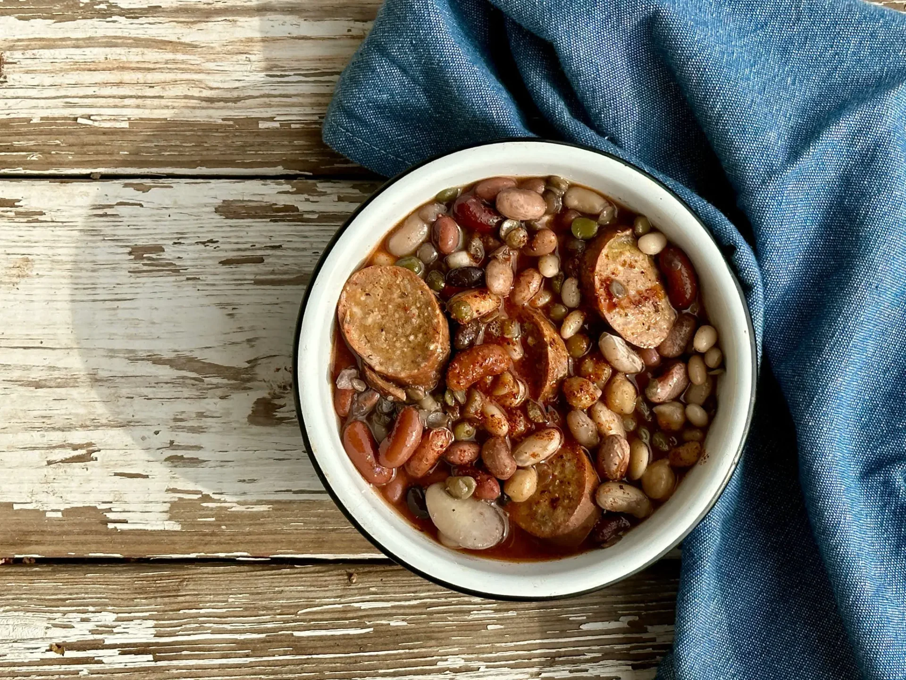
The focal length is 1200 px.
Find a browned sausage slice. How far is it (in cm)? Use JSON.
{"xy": [395, 325], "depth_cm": 36.5}
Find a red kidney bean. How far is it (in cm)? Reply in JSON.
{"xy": [475, 365], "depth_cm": 36.1}
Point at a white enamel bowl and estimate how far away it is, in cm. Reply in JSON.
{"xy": [371, 498], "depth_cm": 36.9}
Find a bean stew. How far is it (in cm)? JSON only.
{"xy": [524, 369], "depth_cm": 37.2}
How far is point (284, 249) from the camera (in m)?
0.419
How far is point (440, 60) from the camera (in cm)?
38.6
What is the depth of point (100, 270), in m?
0.423
